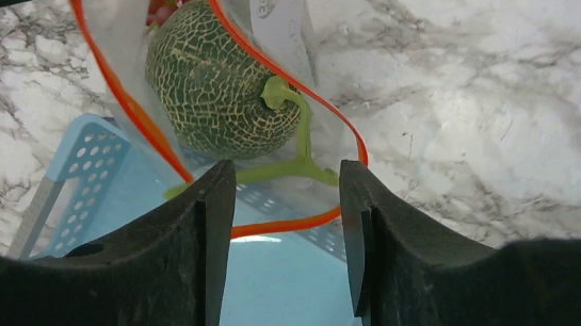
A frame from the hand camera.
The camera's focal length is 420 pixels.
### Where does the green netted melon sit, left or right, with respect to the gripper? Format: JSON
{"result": "left"}

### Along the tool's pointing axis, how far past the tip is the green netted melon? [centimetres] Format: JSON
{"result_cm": 6.2}

